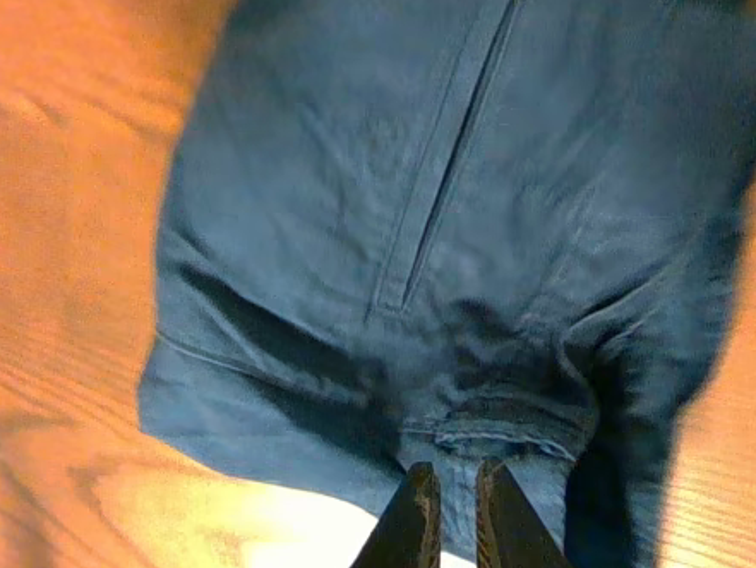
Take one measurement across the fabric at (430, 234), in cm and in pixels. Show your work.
Actual size ~ 29.7 cm
Edge pixels: (174, 160), (727, 321)
Size in the image = sqrt((727 - 174)**2 + (321 - 160)**2) = 576 px
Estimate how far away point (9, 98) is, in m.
0.357
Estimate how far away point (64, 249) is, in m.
0.345
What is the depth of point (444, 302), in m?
0.268
